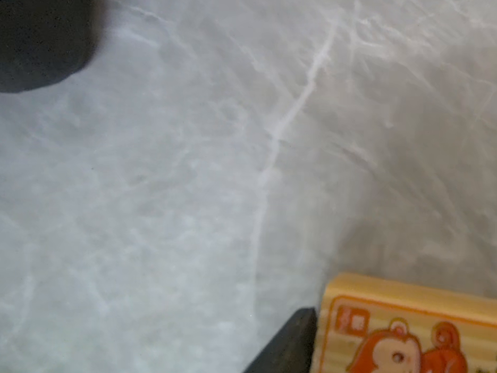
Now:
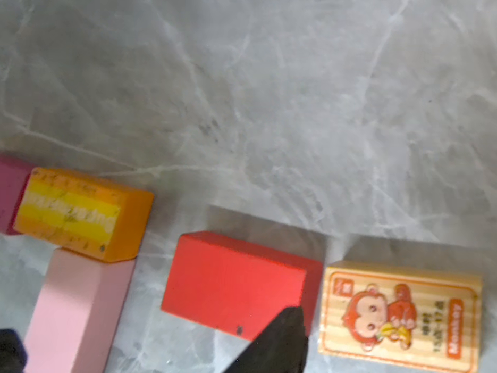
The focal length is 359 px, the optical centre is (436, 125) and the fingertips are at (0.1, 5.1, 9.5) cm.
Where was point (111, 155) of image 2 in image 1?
out of view
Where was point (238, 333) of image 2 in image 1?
out of view
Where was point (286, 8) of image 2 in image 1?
[85, 211]
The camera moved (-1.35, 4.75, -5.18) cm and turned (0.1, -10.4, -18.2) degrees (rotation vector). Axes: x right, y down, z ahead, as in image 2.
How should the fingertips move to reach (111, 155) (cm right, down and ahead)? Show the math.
In image 1: out of view, so can't triangulate
Depth by eye ≈ 18.1 cm
Right of the camera = (x − centre x) × depth / focal length = (111 − 436) × 18.1 / 359 = -16.4 cm
Down from the camera = (y − centre y) × depth / focal length = (155 − 125) × 18.1 / 359 = 1.5 cm
Offset = (right, down, depth) − fingertips = (-16.4, 1.5, 18.1) − (0.1, 5.1, 9.5) = (-16.5, -3.6, 8.6) cm
Between the fingers? no
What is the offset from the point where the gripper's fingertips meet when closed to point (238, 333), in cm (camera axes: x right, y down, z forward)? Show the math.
In image 1: out of view, so can't triangulate
Depth by eye ≈ 13.9 cm
Right of the camera ≈ -7.7 cm
Down from the camera ≈ 7.5 cm
Offset = (right, down, depth) − fingertips = (-7.7, 7.5, 13.9) − (0.1, 5.1, 9.5) = (-7.8, 2.4, 4.4) cm
Between the fingers? no
